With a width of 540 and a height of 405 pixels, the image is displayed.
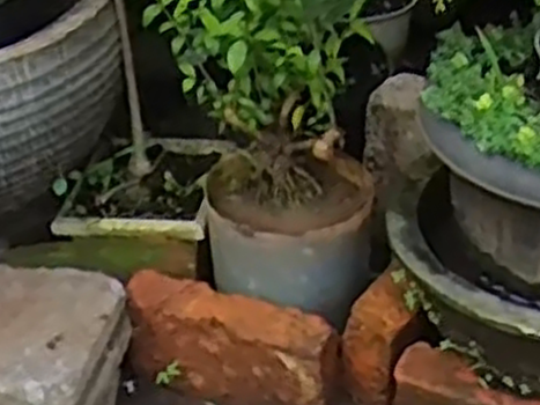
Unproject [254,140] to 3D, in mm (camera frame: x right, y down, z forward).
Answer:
(-13, -57, 858)

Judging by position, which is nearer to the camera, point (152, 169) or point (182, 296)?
point (182, 296)

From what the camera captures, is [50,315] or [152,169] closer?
[50,315]

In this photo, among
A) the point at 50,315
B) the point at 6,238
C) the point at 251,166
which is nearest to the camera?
the point at 50,315

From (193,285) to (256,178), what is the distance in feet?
0.373

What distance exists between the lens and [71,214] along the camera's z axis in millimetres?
913

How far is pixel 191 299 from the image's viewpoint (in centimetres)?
82.1

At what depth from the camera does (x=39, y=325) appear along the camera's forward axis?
2.514 feet

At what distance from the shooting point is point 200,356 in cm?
82.8

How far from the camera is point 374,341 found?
78.0 centimetres

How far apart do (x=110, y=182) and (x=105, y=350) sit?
0.203m

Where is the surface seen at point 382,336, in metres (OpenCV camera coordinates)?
(0.095, 0.113, 0.769)

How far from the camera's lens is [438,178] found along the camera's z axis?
731 millimetres

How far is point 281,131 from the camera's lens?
86.1cm

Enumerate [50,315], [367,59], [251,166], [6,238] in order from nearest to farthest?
1. [50,315]
2. [251,166]
3. [6,238]
4. [367,59]

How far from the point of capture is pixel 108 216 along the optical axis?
913 mm

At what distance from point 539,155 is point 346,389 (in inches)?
13.21

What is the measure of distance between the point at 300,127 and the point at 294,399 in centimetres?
25.0

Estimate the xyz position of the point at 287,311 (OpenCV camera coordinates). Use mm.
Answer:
(15, 96, 805)

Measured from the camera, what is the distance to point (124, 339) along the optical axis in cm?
82.0

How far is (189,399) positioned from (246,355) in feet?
0.307

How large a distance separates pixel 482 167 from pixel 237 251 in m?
0.279

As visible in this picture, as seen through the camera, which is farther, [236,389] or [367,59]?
[367,59]
